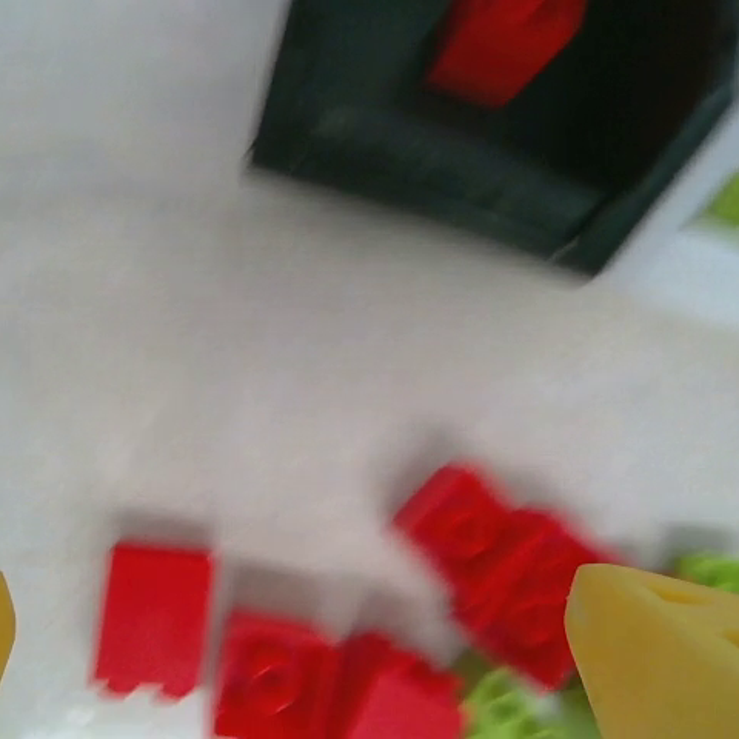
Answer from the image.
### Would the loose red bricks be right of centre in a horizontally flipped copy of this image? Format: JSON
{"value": "yes"}

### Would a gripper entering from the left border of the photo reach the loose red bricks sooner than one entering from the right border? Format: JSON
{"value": "yes"}

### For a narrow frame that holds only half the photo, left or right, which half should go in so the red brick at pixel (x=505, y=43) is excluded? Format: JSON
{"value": "left"}

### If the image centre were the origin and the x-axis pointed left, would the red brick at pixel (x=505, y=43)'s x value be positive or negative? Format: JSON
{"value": "negative"}

